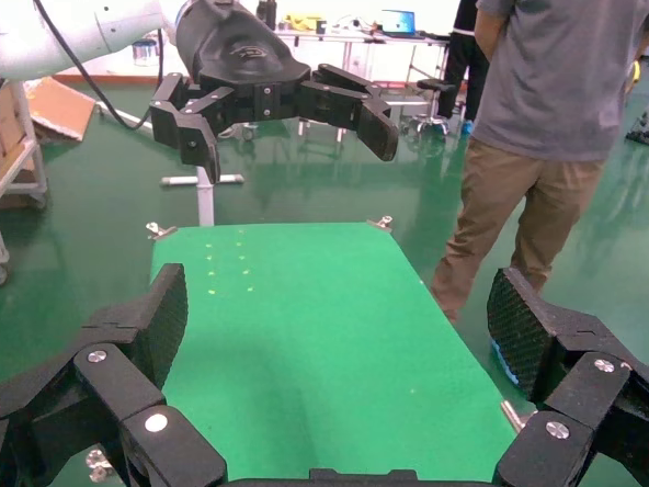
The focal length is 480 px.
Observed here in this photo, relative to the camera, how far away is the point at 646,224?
9.715ft

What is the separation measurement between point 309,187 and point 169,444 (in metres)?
3.132

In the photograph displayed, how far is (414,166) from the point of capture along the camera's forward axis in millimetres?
3486

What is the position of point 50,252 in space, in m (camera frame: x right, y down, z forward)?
(-1.261, 0.043, 2.157)

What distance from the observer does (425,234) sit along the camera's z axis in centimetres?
267.1

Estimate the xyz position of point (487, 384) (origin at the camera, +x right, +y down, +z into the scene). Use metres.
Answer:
(0.273, 0.237, 0.804)

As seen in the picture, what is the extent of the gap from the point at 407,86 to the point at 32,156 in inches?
137.80

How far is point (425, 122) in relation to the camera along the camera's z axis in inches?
167.94

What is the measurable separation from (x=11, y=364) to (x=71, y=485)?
57.2 centimetres

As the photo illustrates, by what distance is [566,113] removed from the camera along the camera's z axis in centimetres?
131.1

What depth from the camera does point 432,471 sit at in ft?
2.177

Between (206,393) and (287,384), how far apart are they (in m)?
0.133

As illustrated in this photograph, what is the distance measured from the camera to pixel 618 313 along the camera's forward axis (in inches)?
86.59

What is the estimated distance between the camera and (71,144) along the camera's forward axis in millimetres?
3358

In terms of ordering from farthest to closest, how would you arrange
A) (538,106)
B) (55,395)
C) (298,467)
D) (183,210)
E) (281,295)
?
(183,210) > (538,106) > (281,295) > (298,467) > (55,395)

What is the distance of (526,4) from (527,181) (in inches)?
19.14

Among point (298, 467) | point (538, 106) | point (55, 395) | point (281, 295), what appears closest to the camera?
point (55, 395)

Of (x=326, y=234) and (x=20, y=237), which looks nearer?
(x=326, y=234)

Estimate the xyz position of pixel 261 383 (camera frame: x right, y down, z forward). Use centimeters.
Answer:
(-10.6, 23.4, 79.1)

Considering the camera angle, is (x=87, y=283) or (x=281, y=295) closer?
(x=281, y=295)

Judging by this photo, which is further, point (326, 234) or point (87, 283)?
point (87, 283)

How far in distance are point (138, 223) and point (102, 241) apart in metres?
0.220

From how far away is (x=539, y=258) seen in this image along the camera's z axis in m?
1.661
